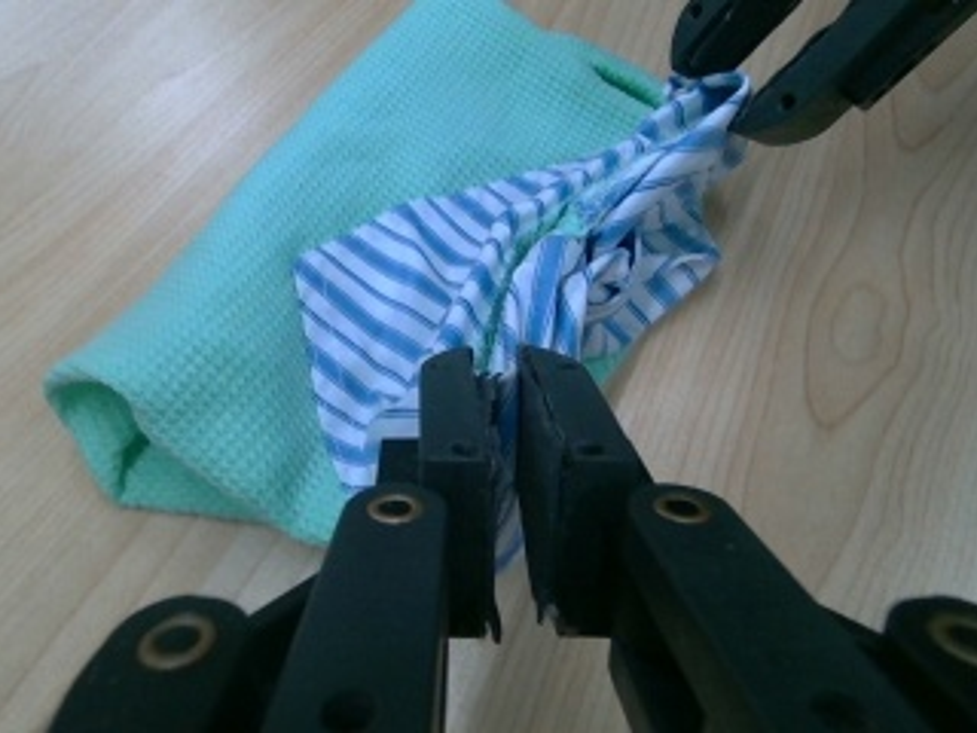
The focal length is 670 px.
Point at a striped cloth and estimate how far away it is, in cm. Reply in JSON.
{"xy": [551, 258], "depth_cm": 13.9}
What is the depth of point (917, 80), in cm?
20.2
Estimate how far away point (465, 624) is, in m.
0.081
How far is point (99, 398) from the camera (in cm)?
15.3
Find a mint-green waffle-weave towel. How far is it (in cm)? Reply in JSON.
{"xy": [477, 99], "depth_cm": 19.2}
